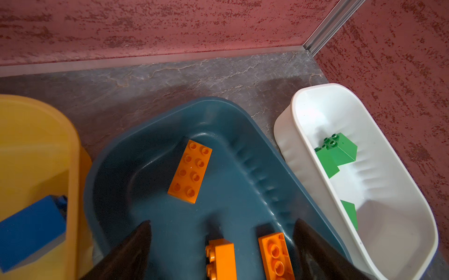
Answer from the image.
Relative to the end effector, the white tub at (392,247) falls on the right.
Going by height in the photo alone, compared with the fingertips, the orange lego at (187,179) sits higher.
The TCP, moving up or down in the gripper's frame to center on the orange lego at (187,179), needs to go 30 mm down.
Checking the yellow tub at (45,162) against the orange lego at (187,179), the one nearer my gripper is the orange lego.
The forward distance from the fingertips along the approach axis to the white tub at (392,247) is 69 mm.
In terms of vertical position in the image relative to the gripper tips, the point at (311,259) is further down.
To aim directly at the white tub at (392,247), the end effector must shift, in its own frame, down.
